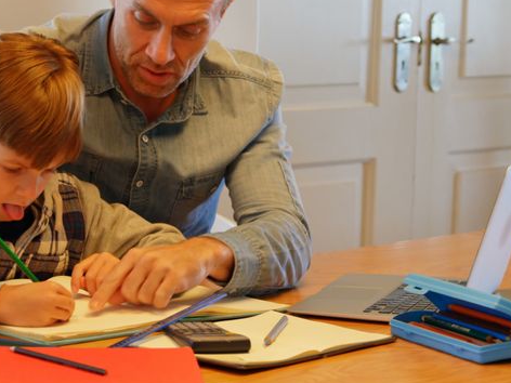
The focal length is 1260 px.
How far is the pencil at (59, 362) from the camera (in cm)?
130.4
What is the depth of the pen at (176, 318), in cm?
149.4
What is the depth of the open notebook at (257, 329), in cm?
147.7
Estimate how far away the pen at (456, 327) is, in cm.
152.3
